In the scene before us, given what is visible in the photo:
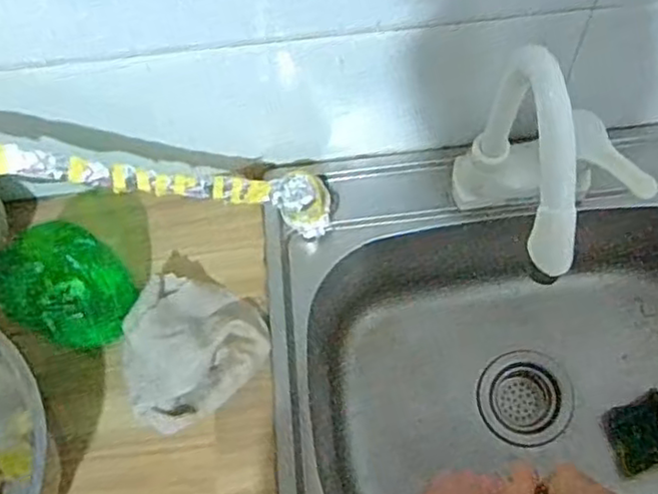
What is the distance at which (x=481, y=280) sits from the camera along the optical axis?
0.806 metres

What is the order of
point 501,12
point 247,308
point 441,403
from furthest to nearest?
point 441,403, point 247,308, point 501,12

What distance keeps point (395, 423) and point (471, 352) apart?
12.7cm

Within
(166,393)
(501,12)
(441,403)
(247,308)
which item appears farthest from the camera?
(441,403)

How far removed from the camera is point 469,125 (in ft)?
2.078

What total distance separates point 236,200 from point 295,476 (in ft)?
0.837

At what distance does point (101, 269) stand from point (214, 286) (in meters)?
0.112

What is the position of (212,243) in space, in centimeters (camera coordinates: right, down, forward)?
(-12.3, -0.2, 72.7)

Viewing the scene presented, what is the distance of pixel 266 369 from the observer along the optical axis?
61.6 cm

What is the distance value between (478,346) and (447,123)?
292 mm

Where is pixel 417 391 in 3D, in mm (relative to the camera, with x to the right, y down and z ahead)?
(110, 178, 785)

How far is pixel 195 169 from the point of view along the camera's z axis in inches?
27.19

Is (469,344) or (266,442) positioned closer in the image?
(266,442)

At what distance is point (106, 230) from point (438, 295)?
384 millimetres

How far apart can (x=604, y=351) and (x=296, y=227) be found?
15.94 inches

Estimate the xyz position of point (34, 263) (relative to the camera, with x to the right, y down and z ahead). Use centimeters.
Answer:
(-27.5, 1.7, 65.2)

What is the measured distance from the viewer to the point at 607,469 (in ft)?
2.365

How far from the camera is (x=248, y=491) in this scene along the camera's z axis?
0.588m

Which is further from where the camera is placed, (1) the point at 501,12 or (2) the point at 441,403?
(2) the point at 441,403

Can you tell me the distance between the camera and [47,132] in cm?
63.5

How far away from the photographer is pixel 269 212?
67.0 cm

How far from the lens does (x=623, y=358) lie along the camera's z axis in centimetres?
75.4
